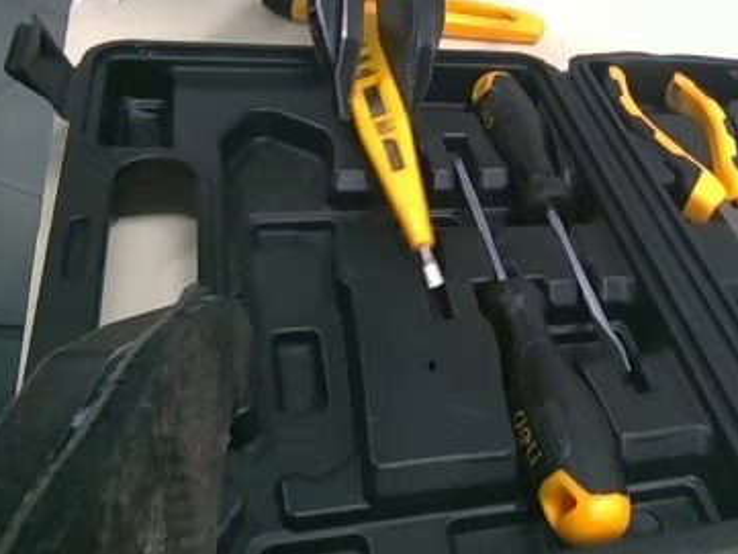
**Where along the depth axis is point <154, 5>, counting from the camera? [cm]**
About 39.2 cm.

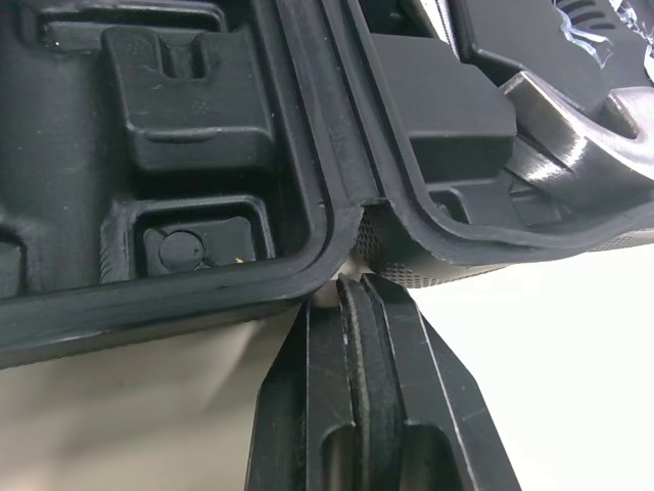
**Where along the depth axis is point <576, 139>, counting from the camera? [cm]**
About 10.8 cm.

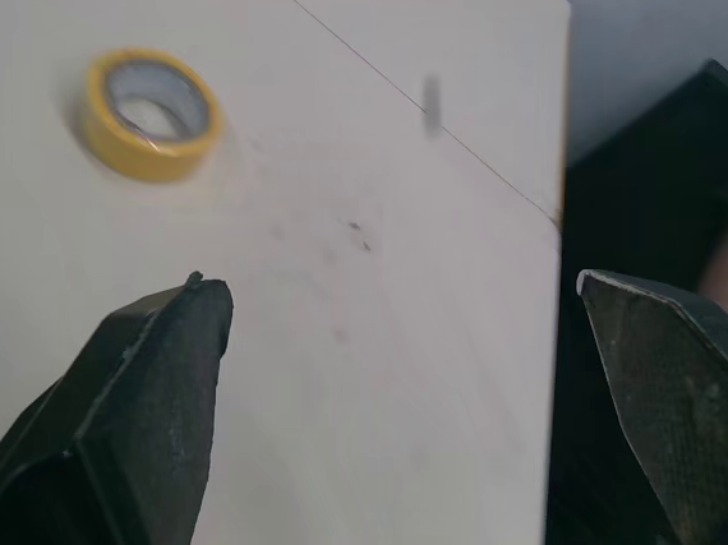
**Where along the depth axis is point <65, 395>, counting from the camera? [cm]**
About 5.8 cm.

